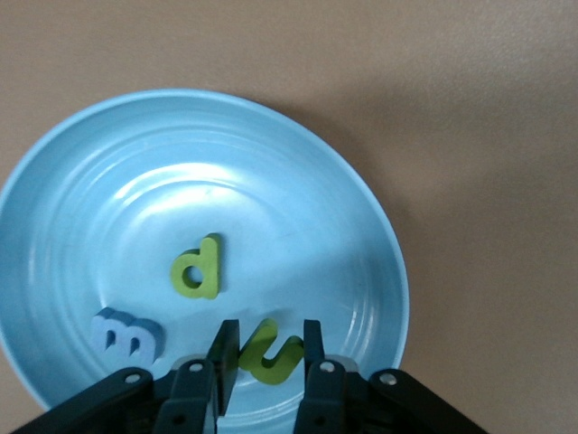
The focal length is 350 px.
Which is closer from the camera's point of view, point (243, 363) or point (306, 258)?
point (243, 363)

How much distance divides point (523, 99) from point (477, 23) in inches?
1.55

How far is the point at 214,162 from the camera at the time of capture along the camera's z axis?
0.166m

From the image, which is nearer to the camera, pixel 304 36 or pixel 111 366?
pixel 304 36

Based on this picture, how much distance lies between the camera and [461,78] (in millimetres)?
155

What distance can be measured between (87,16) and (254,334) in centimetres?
16.3

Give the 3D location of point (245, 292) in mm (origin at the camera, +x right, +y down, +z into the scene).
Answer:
(-24, 37, 182)

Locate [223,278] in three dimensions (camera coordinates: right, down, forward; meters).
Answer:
(-0.035, 0.029, 0.181)

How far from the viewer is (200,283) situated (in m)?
0.180

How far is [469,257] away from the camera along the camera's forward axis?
174mm

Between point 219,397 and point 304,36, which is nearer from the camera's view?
point 219,397

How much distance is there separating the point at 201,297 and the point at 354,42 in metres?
0.144

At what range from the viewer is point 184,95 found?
0.137m

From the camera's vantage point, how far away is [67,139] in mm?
150

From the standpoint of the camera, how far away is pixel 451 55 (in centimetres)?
15.3

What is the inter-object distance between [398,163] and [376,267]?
0.050 meters

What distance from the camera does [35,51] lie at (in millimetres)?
165
